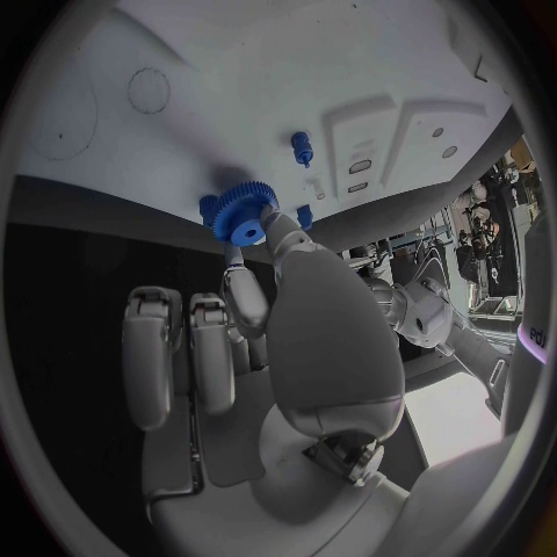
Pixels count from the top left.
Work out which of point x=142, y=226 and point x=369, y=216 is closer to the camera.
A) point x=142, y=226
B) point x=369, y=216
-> A
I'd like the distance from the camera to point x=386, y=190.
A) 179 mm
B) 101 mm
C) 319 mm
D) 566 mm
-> A
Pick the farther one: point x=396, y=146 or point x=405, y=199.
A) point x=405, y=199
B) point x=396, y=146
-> A
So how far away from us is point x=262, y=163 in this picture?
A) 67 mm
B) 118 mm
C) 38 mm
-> B
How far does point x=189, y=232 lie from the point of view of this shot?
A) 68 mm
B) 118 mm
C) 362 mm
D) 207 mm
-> D
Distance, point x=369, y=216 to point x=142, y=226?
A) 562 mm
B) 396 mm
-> B
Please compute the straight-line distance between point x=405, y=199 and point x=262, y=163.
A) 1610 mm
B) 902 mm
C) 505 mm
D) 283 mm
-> D
